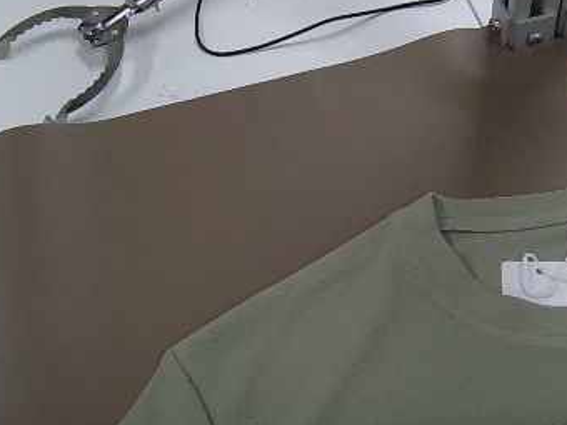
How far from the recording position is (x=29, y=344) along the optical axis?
0.423 meters

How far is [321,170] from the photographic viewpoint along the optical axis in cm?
46.5

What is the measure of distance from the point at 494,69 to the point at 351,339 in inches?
8.27

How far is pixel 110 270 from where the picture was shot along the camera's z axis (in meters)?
0.445

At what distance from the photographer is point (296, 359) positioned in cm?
39.3

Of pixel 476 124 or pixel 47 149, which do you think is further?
pixel 47 149

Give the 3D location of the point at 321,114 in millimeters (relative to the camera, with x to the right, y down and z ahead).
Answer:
(24, -63, 493)

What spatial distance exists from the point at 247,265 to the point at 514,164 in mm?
167

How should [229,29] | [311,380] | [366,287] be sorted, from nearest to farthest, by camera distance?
[311,380]
[366,287]
[229,29]

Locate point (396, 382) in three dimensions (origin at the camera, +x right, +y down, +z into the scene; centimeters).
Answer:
(5.6, 8.4, 37.7)

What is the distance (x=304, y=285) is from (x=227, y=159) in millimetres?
107

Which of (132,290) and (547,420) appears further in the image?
(132,290)

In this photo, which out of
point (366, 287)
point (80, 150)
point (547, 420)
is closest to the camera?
point (547, 420)

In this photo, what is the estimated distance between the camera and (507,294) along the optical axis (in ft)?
1.304

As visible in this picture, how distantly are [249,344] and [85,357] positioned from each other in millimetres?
88

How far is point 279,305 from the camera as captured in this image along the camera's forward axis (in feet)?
1.358

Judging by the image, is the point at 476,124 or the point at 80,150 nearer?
the point at 476,124

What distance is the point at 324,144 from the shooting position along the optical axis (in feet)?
1.566

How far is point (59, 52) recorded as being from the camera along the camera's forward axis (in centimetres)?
72.5

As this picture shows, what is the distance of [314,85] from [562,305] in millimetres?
216

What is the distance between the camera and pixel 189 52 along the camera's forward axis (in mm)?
703

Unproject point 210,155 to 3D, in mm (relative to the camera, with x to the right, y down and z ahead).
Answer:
(-45, -35, 485)

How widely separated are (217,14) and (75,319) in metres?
0.390
